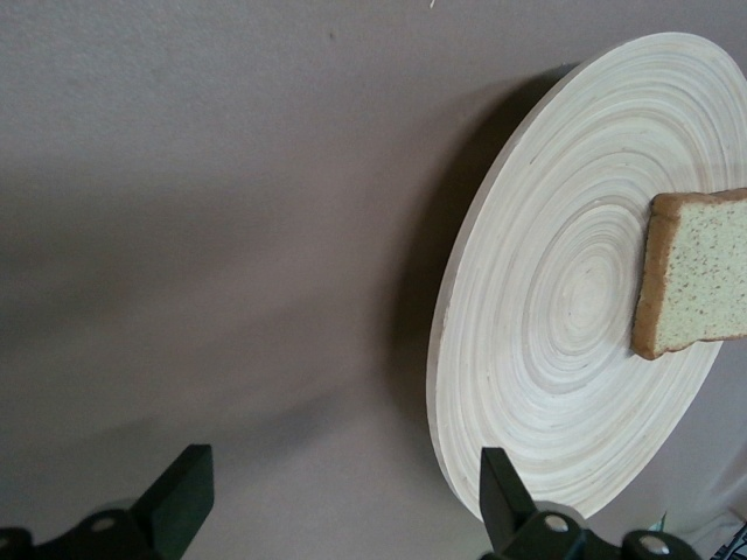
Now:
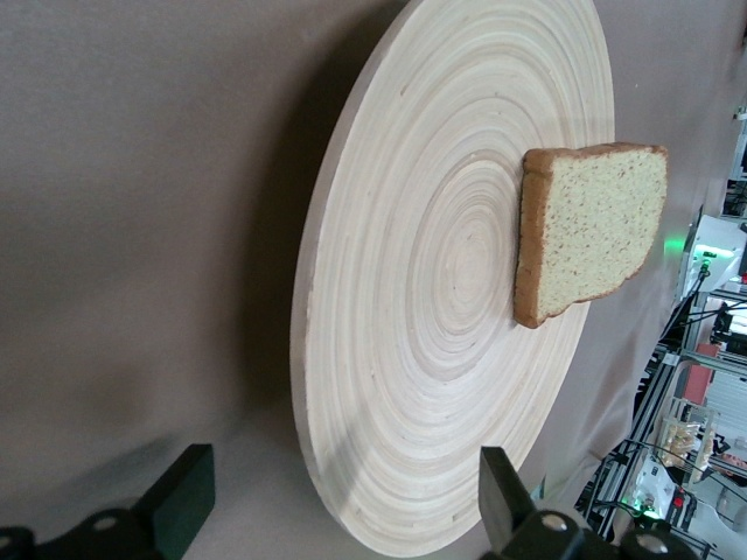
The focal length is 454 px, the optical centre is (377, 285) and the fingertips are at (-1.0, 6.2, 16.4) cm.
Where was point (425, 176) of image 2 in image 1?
[548, 221]
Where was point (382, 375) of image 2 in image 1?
[495, 378]
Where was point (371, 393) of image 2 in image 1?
[485, 391]
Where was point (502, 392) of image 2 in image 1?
[611, 415]
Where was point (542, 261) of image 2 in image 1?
[663, 298]
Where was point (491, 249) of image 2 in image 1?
[611, 282]
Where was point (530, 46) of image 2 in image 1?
[662, 106]
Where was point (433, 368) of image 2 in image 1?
[543, 380]
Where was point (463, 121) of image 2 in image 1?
[589, 174]
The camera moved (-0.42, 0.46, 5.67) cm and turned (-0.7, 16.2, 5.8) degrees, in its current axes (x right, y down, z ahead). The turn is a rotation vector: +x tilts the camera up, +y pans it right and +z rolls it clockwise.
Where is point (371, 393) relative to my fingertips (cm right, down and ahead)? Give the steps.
Match in image 1: (485, 391)
Lens distortion: small
Without the rotation = (485, 391) rotated by (0.7, -16.2, -5.8) degrees = (364, 377)
Parallax in y = 377 - 393 = -16 px
Pixels from centre = 377 - 285 = 92 px
Depth = (focal length · move down - pixels from centre · move ahead) / parallax = (454 · 0.46 - 92 · 5.67) / (-16) = (208.84 - 521.64) / (-16) = -312.8 / (-16) = 19.6 cm
Right of the camera = (x - centre x) · depth / focal length = (371 - 377) · 19.6 / 454 = -0.3 cm
Down from the camera = (y - centre y) · depth / focal length = (393 - 285) · 19.6 / 454 = 4.7 cm
Offset = (right, down, depth) - fingertips = (-0.3, 4.7, 19.6) - (-1.0, 6.2, 16.4) = (0.7, -1.5, 3.2) cm
Between the fingers? no
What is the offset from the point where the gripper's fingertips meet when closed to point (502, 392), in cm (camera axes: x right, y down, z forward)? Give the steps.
Match in image 1: (611, 415)
Lens distortion: small, but the point shifts too little to triangulate reliably
Depth by eye ≈ 31.4 cm
Right of the camera = (x - centre x) · depth / focal length = (502 - 377) · 31.4 / 454 = 8.6 cm
Down from the camera = (y - centre y) · depth / focal length = (392 - 285) · 31.4 / 454 = 7.4 cm
Offset = (right, down, depth) - fingertips = (8.6, 7.4, 31.4) - (-1.0, 6.2, 16.4) = (9.6, 1.2, 15.0) cm
Between the fingers? no
